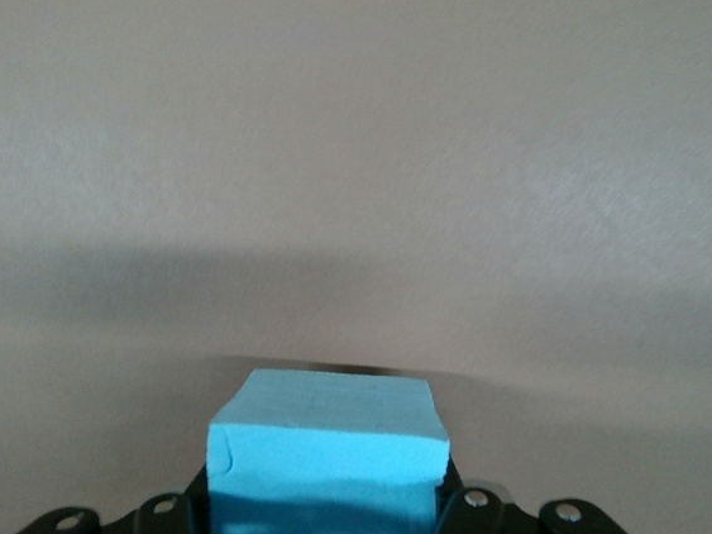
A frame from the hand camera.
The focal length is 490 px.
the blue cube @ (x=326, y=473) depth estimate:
12.1 centimetres
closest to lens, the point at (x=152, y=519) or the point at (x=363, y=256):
the point at (x=152, y=519)
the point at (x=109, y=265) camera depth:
20.8 centimetres
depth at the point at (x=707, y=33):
18.9 centimetres
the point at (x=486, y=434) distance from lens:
20.0 centimetres
